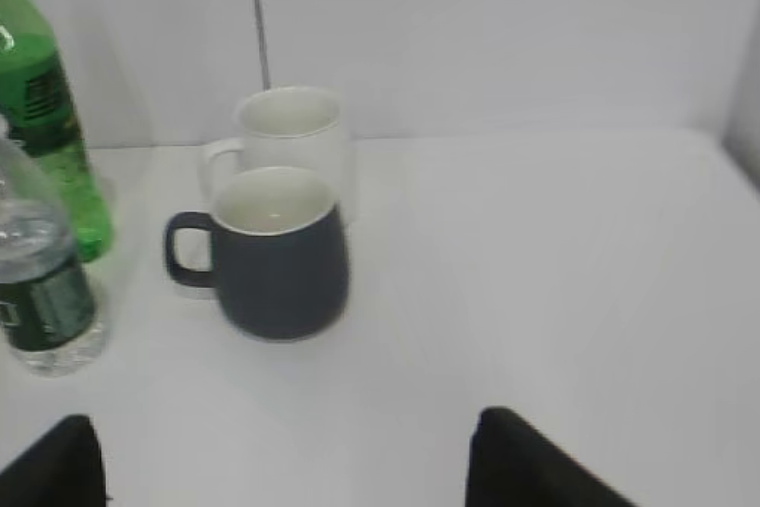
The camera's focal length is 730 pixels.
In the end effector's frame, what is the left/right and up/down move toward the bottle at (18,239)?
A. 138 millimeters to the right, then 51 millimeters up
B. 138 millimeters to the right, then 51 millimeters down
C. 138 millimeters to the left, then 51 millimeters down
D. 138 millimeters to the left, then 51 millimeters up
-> C
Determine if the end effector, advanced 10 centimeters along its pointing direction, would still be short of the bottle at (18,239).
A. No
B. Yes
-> B
